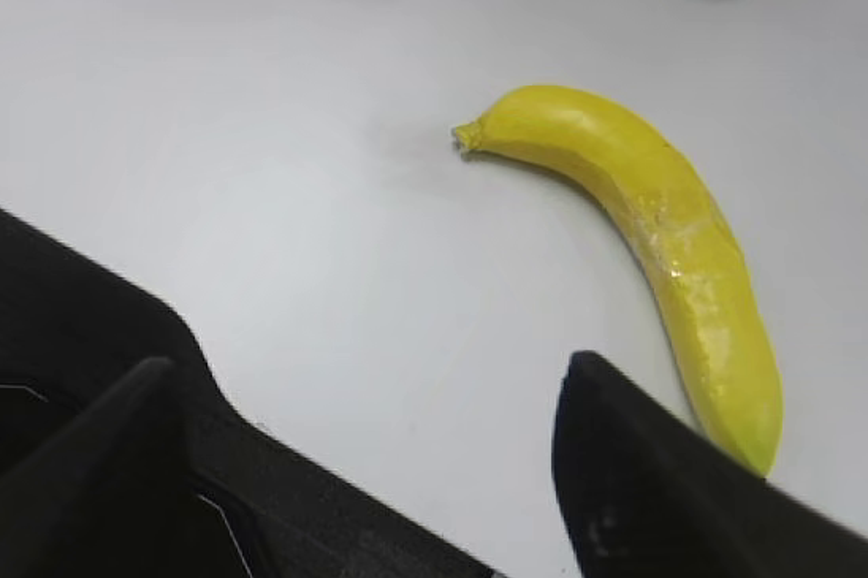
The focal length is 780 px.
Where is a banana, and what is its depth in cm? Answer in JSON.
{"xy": [650, 225], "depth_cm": 30.1}
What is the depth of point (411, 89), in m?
0.35
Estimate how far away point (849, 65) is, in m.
0.35
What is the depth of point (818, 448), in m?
0.30
